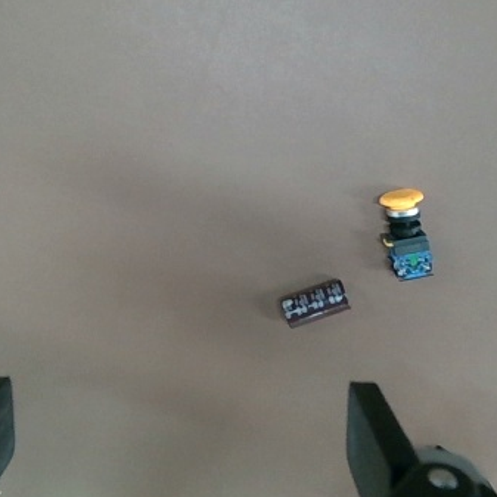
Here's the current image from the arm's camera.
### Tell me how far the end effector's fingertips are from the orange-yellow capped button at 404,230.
397mm.

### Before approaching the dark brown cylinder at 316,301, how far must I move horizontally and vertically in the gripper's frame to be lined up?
Right by 102mm; down by 90mm.

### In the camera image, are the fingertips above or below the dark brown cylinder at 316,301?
Below.

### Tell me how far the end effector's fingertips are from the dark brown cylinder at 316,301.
388mm.

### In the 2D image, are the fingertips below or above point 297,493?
Above.

